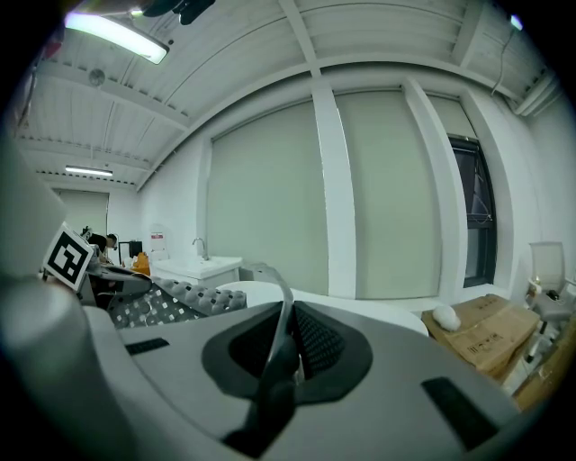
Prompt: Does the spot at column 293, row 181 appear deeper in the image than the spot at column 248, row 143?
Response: no

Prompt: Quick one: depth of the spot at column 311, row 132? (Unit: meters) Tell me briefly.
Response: 1.21 metres, roughly.

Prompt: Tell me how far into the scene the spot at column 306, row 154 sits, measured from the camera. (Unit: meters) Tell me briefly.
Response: The depth is 1.23 metres.

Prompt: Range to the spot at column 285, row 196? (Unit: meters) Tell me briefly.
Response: I'd estimate 1.31 metres.

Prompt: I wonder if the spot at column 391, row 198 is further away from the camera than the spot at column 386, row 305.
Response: yes

